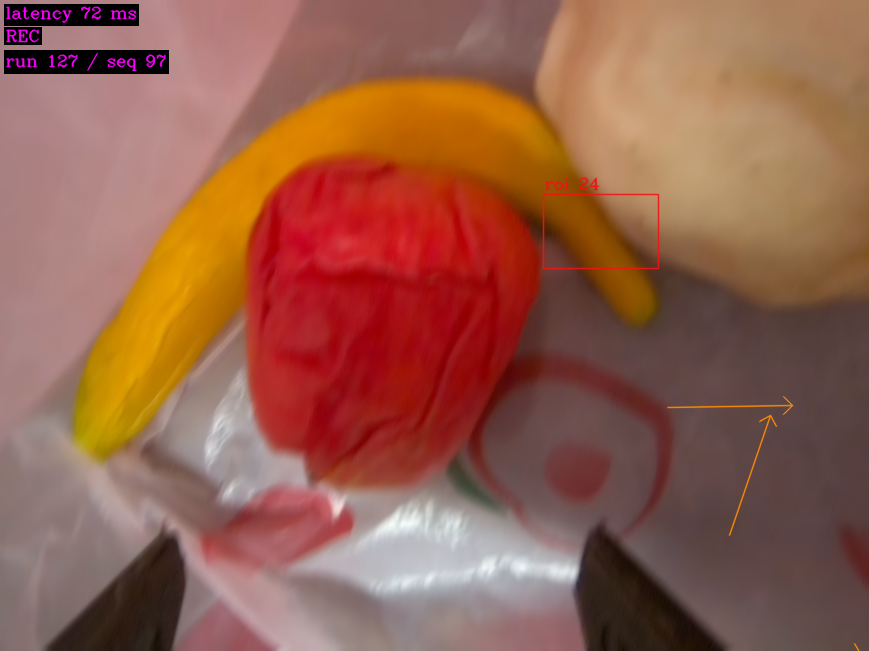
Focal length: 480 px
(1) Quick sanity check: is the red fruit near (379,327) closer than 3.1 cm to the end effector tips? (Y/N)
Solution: N
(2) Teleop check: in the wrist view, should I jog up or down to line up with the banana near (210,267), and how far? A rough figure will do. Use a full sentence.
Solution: In the tool frame, the up-or-down offset from the tool line to the banana near (210,267) is 3 cm up.
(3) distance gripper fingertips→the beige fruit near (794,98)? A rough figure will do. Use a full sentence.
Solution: Distance from the claw tips to the beige fruit near (794,98) is estimated at 10 cm.
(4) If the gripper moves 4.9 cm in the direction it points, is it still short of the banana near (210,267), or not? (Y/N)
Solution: Y
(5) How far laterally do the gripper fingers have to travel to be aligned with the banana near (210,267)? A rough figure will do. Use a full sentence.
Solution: The TCP must translate sideways to align with the banana near (210,267), by 5 cm left.
